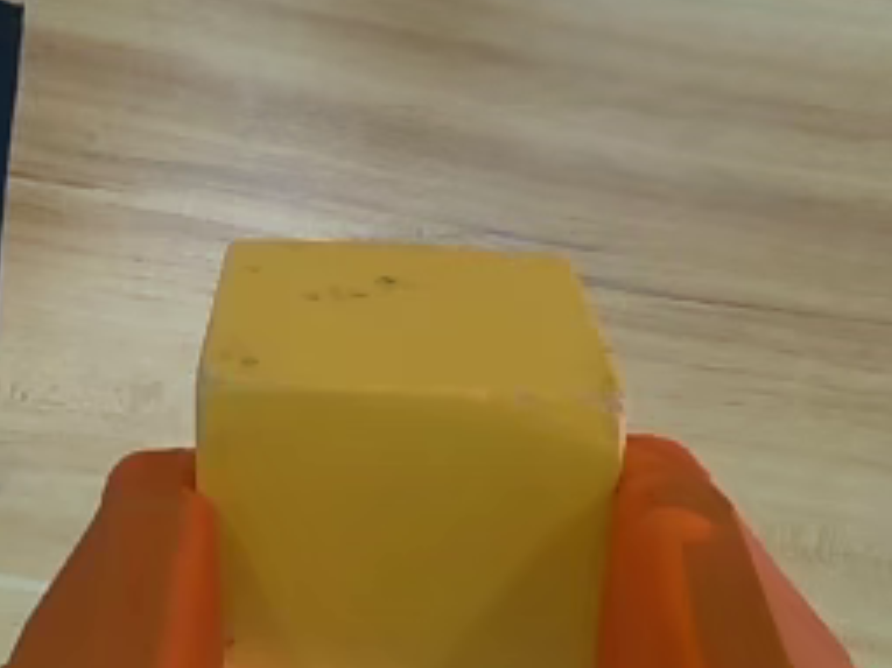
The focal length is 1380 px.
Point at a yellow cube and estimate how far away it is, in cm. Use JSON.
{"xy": [404, 400], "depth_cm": 12.9}
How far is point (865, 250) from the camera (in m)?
0.286
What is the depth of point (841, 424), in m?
0.302
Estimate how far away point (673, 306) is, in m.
0.292
